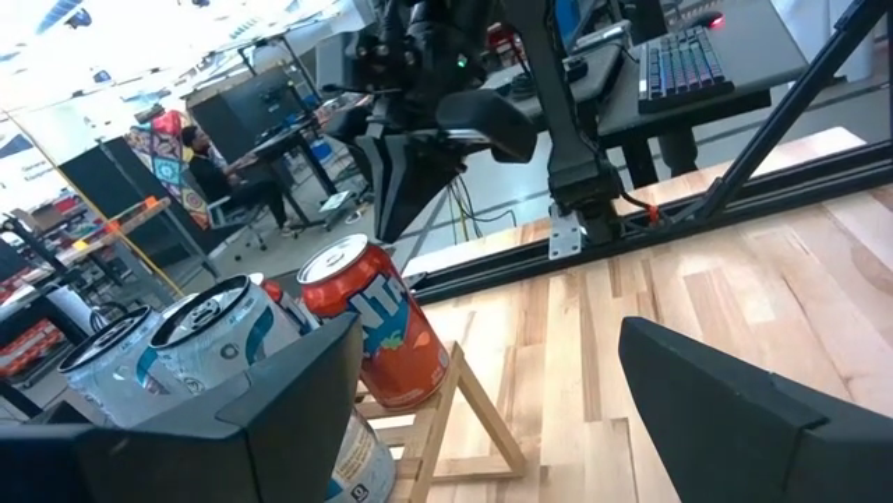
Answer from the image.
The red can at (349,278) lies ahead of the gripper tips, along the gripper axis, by 7in.
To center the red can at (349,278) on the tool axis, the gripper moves 3in left and 2in down.
